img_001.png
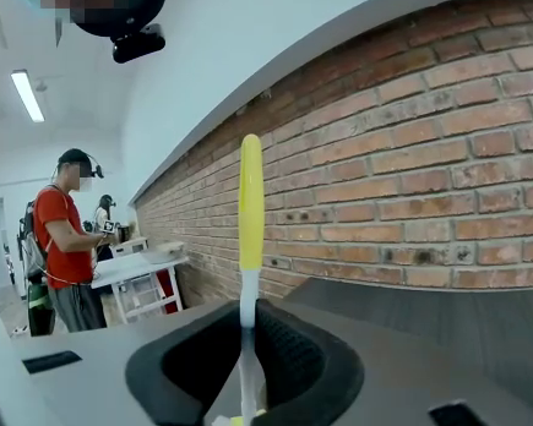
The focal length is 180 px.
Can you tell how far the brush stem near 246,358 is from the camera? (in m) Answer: 0.094
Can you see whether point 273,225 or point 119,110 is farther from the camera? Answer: point 119,110
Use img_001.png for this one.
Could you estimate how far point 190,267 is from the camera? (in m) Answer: 1.375
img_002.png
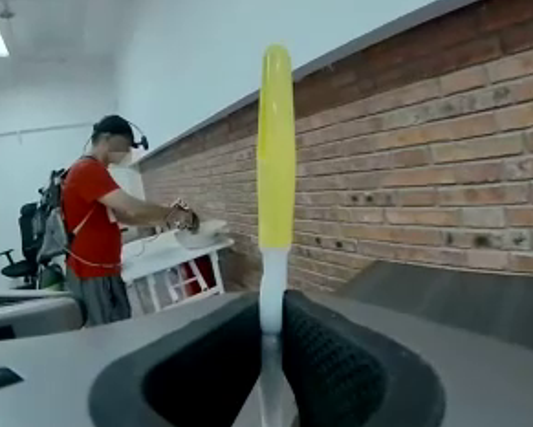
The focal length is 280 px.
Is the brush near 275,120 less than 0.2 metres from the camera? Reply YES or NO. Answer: YES
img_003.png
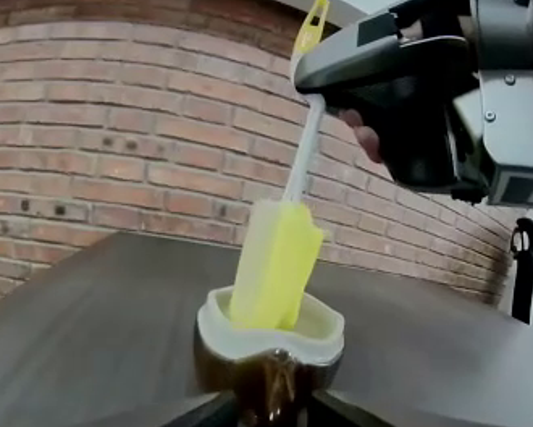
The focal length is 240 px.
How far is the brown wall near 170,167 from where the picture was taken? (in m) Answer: 0.586
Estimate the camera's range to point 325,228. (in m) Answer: 0.699
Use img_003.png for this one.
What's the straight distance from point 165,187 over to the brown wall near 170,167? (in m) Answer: 0.048
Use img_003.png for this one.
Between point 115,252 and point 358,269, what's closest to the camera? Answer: point 115,252
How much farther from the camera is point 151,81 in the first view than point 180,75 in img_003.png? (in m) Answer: 0.616
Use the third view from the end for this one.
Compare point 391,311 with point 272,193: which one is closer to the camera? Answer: point 391,311
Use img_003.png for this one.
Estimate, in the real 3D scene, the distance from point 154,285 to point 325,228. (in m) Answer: 0.518
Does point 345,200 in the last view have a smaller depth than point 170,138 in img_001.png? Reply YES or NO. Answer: YES
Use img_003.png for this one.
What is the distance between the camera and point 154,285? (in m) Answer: 0.294
